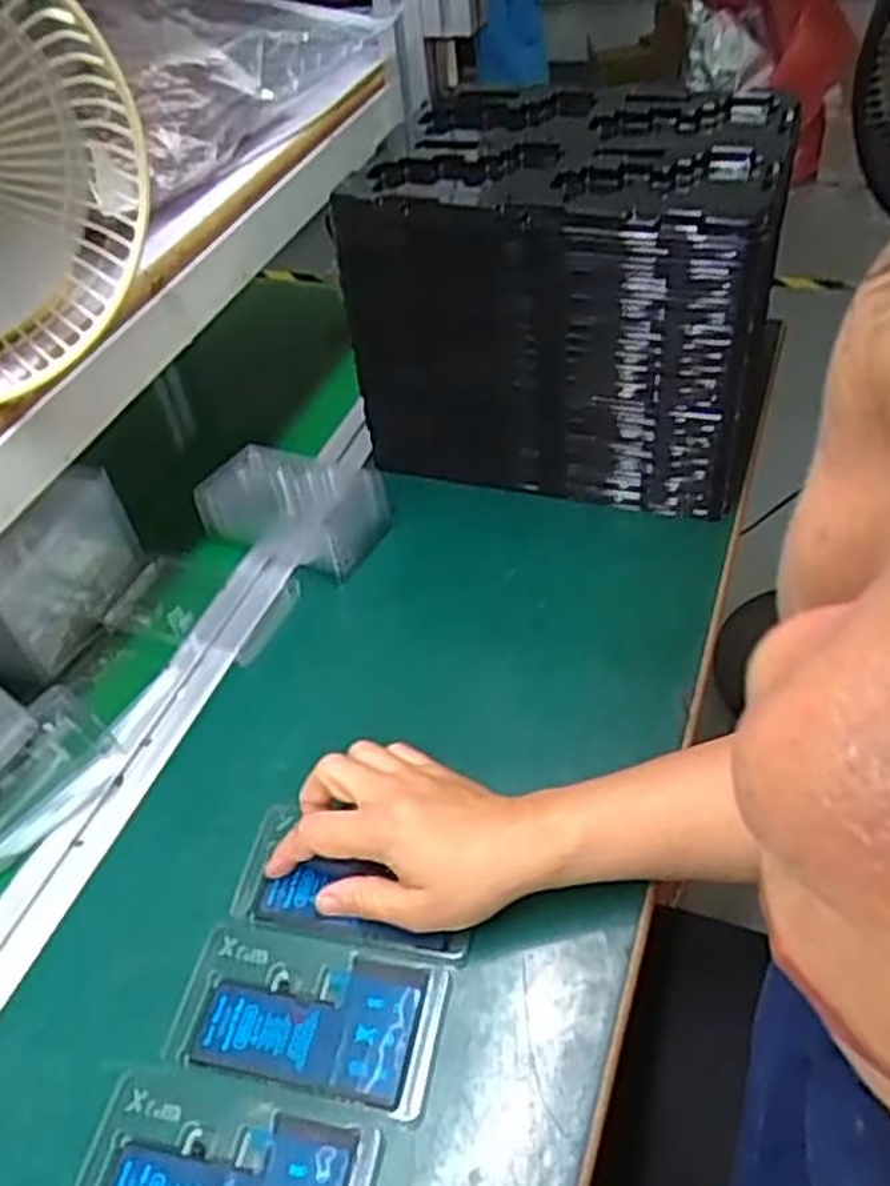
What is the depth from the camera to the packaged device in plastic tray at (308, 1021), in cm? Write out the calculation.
Edge pixels: (188, 983), (434, 1047)
Physical size parallel to the image plane ≈ 12.4 cm
Apparent size = √((434 − 188)² + (1047 − 983)²) = 254 px
Focal length ≈ 940 px
Distance = focal length × physical size / apparent size = 940 × 12.4 / 254 = 45.9 cm
